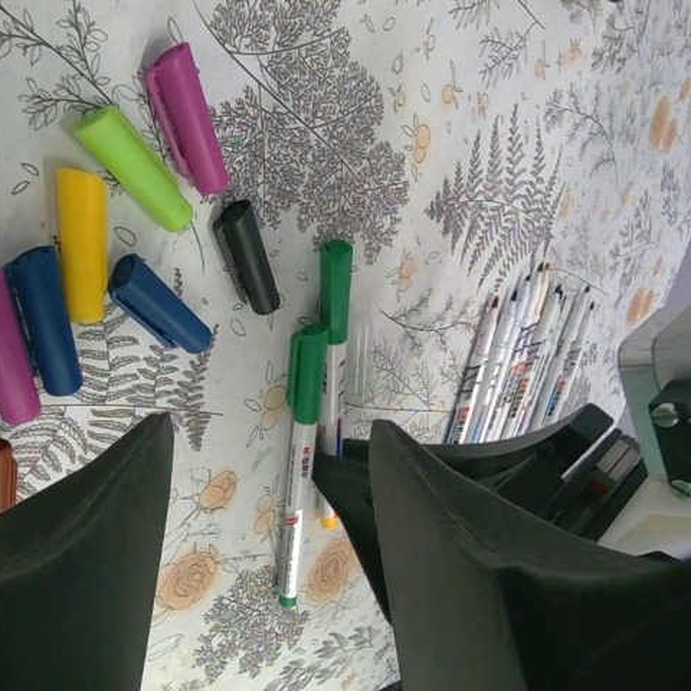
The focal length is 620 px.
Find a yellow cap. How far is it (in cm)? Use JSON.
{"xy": [79, 186], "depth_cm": 15.9}
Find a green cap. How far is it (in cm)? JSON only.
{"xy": [308, 344], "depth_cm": 24.8}
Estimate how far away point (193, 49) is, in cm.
18.0
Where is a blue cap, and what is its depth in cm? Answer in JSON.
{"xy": [32, 272], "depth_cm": 15.7}
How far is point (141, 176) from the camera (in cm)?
17.0
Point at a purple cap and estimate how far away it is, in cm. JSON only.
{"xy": [172, 78], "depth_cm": 16.8}
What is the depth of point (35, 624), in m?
0.066
